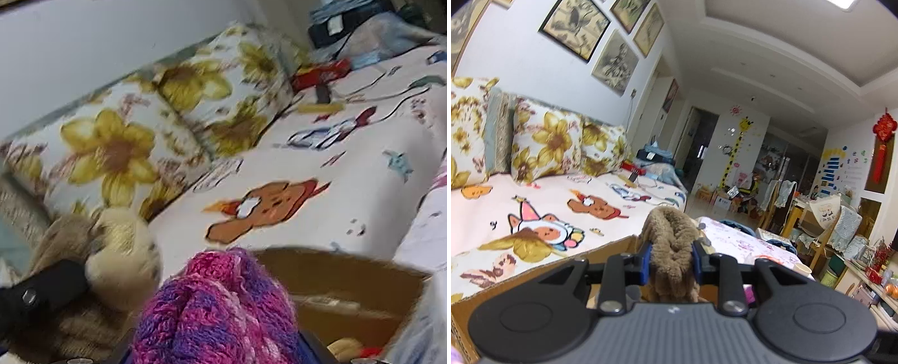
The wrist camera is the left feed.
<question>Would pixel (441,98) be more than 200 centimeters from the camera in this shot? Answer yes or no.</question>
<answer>No</answer>
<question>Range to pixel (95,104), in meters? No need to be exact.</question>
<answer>Approximately 1.10 meters.</answer>
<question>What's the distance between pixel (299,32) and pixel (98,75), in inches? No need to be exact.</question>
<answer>63 inches</answer>
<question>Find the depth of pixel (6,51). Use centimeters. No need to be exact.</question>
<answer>It's about 122 centimeters away.</answer>
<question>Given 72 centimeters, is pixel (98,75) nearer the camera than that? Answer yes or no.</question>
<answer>No</answer>
